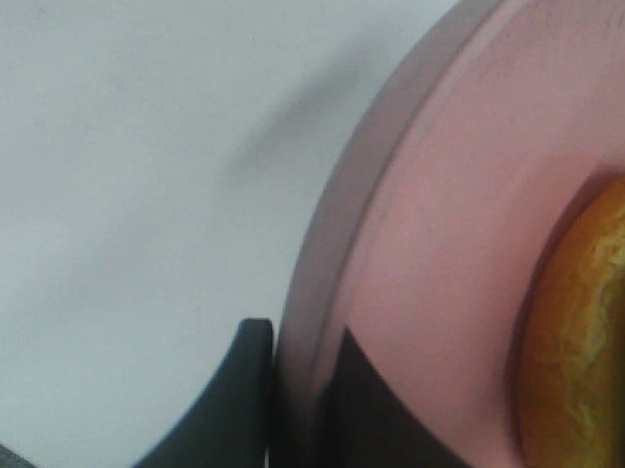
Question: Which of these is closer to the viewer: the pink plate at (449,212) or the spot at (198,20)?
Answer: the pink plate at (449,212)

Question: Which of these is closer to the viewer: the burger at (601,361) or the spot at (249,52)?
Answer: the burger at (601,361)

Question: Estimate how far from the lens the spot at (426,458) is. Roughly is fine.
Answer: That's 8 cm.

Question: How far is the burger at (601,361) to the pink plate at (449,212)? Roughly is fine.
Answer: Approximately 5 cm.

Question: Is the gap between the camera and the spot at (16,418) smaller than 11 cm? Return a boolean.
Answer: False

